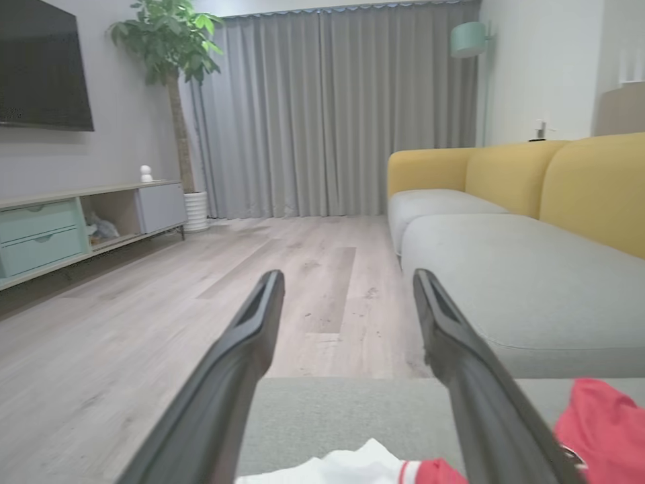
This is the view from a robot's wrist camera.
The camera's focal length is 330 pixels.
Relative to the camera, is pixel (623, 364) nearer than pixel (566, 48)?
[1] Yes [2] No
Answer:
[1]
Quick one: the jersey at pixel (631, 444) nearer the lens than the wood floor at pixel (119, 322)?
[1] Yes [2] No
Answer:
[1]
please estimate depth for the low TV cabinet at pixel (19, 235)
[1] 0.21 metres [2] 1.54 metres [3] 0.79 metres [4] 0.40 metres
Answer:
[2]
Pixel (366, 93) is how far from the camera?
[1] 3.37 metres [2] 4.88 metres [3] 7.09 metres [4] 2.32 metres
Answer:
[1]
For this image, determine the depth of pixel (477, 199).
[1] 4.12 metres [2] 8.91 metres [3] 0.88 metres [4] 1.90 metres
Answer:
[4]
